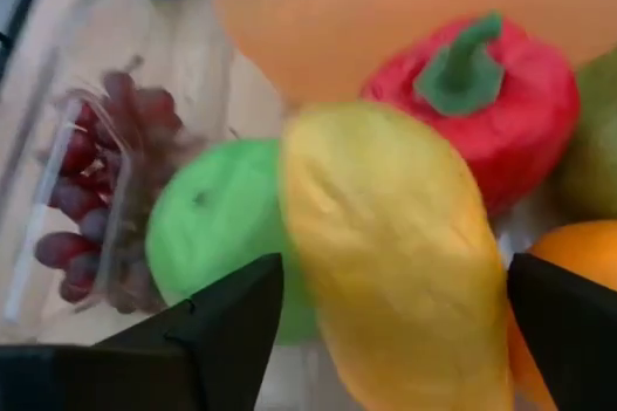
Treated as a south-up map, would the yellow fruit located at column 390, row 247 lie to the south of the red pepper located at column 485, row 89?
no
If a tool sits on the right side of the green apple located at column 216, row 234 in the camera's view and pushes it sideways, will the green apple located at column 216, row 234 move away from the gripper?
yes
If you flipped this picture across its horizontal axis, on which side of the yellow fruit located at column 390, row 247 would the green apple located at column 216, row 234 be: right or left?
left
Scanning the photo from the right edge inward, does the yellow fruit located at column 390, row 247 show up earlier than the red pepper located at column 485, row 89?
no
Is the claim 'the yellow fruit located at column 390, row 247 is nearer the camera than the red pepper located at column 485, row 89' true?
yes
